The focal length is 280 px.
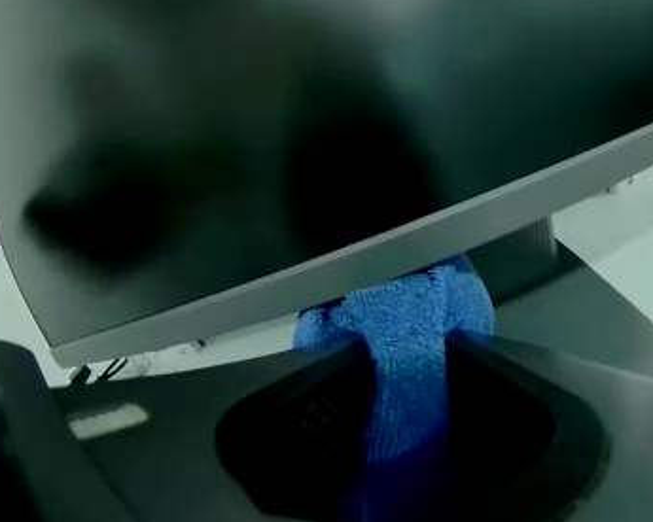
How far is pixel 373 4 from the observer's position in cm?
6.9

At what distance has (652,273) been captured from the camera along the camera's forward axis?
146mm

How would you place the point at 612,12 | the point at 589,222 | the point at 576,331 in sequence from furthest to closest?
the point at 589,222 > the point at 576,331 > the point at 612,12

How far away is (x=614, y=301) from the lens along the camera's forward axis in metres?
0.14

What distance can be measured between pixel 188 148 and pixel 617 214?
1.155 feet

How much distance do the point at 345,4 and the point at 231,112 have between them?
54 mm

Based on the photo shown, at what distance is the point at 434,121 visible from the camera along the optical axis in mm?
80

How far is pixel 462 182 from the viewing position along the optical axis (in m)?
0.09

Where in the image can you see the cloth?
[388, 358]

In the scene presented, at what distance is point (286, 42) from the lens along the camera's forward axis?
8.1 cm

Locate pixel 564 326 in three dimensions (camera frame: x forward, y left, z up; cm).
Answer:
(14.9, -15.2, -5.3)

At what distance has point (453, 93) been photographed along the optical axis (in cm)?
7.4

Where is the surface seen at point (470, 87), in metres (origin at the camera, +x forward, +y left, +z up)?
(0.072, -0.044, 0.055)

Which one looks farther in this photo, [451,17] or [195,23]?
[195,23]

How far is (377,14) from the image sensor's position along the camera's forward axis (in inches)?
2.74

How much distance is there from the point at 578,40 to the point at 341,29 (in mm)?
84

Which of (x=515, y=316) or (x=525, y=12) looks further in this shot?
(x=515, y=316)

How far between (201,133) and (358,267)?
77mm
